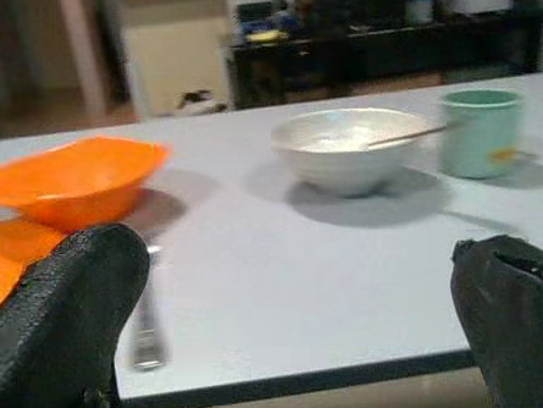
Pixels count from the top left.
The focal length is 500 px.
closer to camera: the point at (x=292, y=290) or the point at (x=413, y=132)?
point at (x=292, y=290)
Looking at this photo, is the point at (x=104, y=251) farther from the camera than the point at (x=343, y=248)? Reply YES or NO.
NO
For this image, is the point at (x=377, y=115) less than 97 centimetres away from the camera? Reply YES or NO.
YES
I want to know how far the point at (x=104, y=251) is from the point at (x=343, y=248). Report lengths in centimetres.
34.1
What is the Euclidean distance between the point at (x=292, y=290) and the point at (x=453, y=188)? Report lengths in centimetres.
22.6
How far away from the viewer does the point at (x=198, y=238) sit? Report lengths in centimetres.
44.9
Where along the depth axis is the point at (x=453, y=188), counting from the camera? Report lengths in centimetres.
49.6
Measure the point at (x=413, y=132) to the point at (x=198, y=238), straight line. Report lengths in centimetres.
23.8
